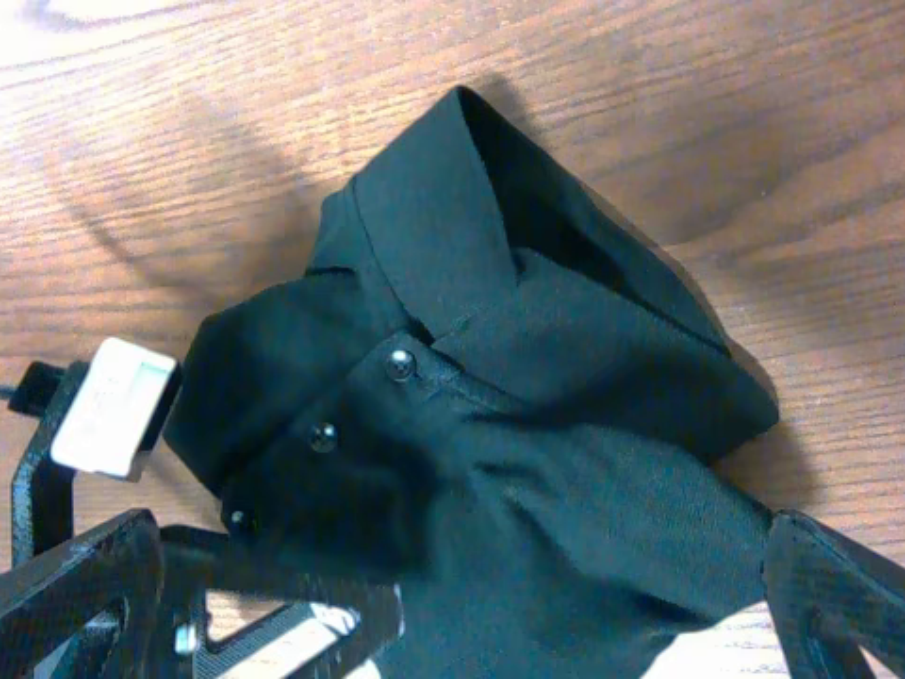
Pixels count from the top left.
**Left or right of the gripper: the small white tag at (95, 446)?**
Going by the photo, left.

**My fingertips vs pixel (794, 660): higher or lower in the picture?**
The fingertips are higher in the picture.

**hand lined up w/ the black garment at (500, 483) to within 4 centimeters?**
no

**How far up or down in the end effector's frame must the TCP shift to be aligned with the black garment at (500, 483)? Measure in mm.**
Move the gripper 81 millimeters down.

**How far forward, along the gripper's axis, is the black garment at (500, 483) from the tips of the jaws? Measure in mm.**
That'd be 123 millimeters.

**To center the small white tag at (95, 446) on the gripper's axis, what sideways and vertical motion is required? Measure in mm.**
Shift 116 millimeters left and 40 millimeters down.

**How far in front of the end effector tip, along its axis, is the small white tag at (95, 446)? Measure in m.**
Approx. 0.088 meters.

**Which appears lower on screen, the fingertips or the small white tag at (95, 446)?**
In the photo, the fingertips appear lower than the small white tag at (95, 446).

